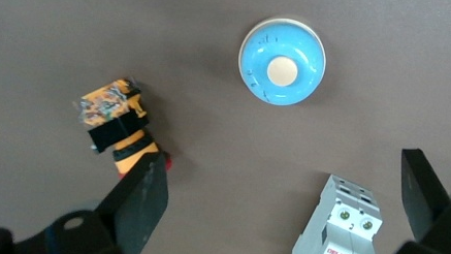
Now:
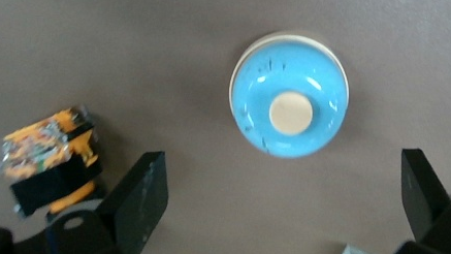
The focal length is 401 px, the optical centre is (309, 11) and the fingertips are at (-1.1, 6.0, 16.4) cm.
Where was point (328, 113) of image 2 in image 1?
[309, 72]
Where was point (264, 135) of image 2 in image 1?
[265, 88]
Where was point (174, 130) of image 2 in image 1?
[200, 92]
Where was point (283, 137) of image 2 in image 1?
[278, 89]
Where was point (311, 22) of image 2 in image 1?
[296, 8]
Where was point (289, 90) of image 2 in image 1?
[280, 55]
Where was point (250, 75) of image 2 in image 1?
[253, 47]
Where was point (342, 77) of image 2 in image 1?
[320, 47]
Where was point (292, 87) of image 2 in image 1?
[283, 53]
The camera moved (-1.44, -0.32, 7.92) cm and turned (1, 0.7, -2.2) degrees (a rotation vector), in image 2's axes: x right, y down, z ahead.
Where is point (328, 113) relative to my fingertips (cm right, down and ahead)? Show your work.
Match in image 1: (309, 72)
Lens distortion: small
With the camera's turn undone = (309, 72) rotated by (-1, -0.7, 2.2) degrees = (302, 79)
Parallax in y = 79 − 113 = -34 px
Pixels from centre = 79 − 11 = 68 px
Depth = (focal length × move down − pixels from centre × move ahead) ÷ parallax = (401 × (-0.32) − 68 × 7.92) ÷ (-34) = (-128.32 − 538.56) ÷ (-34) = -666.88 ÷ (-34) = 19.6 cm
Right of the camera = (x − centre x) × depth ÷ focal length = (328 − 309) × 19.6 ÷ 401 = 0.9 cm
Down from the camera = (y − centre y) × depth ÷ focal length = (113 − 11) × 19.6 ÷ 401 = 5.0 cm
From the fingertips = (right, down, depth) − fingertips = (0.9, 5.0, 19.6) − (-1.1, 6.0, 16.4) = (2.0, -1.0, 3.2) cm
Would the fingertips close on that exact spot? no
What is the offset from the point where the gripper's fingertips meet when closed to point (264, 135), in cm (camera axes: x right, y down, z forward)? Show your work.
Match in image 1: (265, 88)
Lens distortion: small
With the camera's turn undone = (265, 88) rotated by (-1, -0.7, 2.2) degrees = (257, 94)
Parallax in y = 94 − 135 = -41 px
Pixels from centre = 94 − 11 = 83 px
Depth = (focal length × move down − pixels from centre × move ahead) ÷ parallax = (401 × (-0.32) − 83 × 7.92) ÷ (-41) = (-128.32 − 657.36) ÷ (-41) = -785.68 ÷ (-41) = 19.2 cm
Right of the camera = (x − centre x) × depth ÷ focal length = (264 − 309) × 19.2 ÷ 401 = -2.2 cm
Down from the camera = (y − centre y) × depth ÷ focal length = (135 − 11) × 19.2 ÷ 401 = 5.9 cm
From the fingertips = (right, down, depth) − fingertips = (-2.2, 5.9, 19.2) − (-1.1, 6.0, 16.4) = (-1.1, -0.1, 2.8) cm
Would the fingertips close on that exact spot? no
